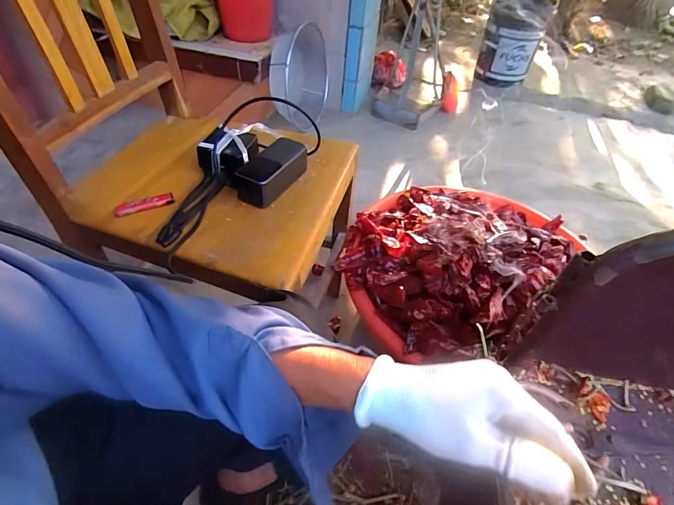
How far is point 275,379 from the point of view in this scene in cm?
30.2

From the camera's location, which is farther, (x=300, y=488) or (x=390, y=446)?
(x=390, y=446)

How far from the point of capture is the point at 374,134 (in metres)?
1.671

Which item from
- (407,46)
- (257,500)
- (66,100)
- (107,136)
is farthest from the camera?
(407,46)

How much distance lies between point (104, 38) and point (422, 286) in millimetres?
671

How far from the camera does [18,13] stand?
48.1 centimetres

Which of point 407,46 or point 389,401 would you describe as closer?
point 389,401

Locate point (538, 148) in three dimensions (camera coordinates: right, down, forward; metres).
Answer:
(0.863, -0.445, 1.649)

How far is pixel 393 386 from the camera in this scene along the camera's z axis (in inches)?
10.74

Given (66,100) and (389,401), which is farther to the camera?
(66,100)

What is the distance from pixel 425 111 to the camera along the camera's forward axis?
184.0cm

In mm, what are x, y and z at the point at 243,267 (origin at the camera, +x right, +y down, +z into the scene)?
(-121, 20, 497)

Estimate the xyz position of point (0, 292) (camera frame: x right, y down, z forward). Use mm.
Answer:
(-205, 24, 232)

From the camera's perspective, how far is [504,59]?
1.887 m

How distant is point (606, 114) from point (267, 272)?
6.695 ft

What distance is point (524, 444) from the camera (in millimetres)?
240

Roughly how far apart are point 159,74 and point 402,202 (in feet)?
1.938

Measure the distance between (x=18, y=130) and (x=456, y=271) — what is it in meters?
0.670

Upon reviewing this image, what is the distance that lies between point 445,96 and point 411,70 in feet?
1.028

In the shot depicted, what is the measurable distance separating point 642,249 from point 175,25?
155.5 cm

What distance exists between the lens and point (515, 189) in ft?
4.906

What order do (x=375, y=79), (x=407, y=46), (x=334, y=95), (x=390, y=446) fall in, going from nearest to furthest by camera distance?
(x=390, y=446) → (x=334, y=95) → (x=375, y=79) → (x=407, y=46)

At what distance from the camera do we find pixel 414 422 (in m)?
0.261
